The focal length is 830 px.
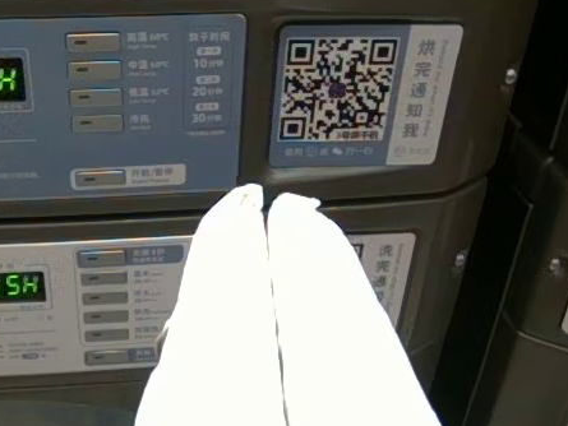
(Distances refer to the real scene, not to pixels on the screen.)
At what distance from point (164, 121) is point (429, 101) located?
15.1 cm

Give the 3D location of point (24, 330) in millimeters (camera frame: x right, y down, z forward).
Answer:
(-164, 74, 514)

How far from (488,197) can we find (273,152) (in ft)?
0.713

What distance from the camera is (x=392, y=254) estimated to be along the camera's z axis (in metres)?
0.551

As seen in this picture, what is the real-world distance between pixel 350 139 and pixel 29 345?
23.7 cm

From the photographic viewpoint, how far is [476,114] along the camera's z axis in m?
0.510

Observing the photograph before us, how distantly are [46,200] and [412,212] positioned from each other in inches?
8.80

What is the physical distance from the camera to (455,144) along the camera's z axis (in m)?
0.514

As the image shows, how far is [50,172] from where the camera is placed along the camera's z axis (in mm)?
457

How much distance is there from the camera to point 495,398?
0.676 meters

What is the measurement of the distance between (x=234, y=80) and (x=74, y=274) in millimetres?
153

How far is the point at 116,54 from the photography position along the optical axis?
43.0 cm

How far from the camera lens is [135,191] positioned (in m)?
0.475

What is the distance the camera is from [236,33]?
1.437 ft

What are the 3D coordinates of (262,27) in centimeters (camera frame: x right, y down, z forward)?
(-1.3, -9.5, 44.2)

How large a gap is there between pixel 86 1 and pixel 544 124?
31.9 cm

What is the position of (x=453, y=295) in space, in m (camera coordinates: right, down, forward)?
(0.116, 0.058, 0.601)

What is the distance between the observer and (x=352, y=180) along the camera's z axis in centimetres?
51.0
